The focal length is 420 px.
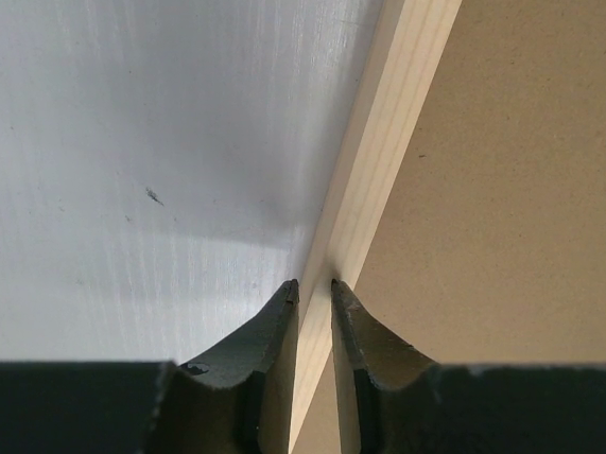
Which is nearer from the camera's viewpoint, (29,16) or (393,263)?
(29,16)

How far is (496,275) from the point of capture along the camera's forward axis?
0.590 feet

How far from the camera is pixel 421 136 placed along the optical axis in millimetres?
143

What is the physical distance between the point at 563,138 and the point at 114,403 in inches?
6.62

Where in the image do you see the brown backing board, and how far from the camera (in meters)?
[530,193], 0.159 meters

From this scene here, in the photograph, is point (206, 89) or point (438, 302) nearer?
point (206, 89)

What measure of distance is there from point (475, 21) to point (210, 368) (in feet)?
0.407

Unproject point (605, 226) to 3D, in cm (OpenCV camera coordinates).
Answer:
(13.1, 0.0, 17.1)

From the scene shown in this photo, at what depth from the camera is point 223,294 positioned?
0.169m

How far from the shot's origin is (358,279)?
0.172 metres

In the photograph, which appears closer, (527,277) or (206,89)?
(206,89)

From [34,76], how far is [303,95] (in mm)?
79

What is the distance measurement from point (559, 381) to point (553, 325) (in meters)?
0.206

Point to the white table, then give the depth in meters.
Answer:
(136, 141), 0.134 meters

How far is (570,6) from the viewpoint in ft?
0.409

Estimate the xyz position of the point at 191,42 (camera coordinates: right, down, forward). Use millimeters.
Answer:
(-33, -53, 121)

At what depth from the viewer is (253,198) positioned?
0.148 meters

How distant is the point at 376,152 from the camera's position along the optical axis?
14.0cm

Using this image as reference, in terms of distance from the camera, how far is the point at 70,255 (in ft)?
0.504
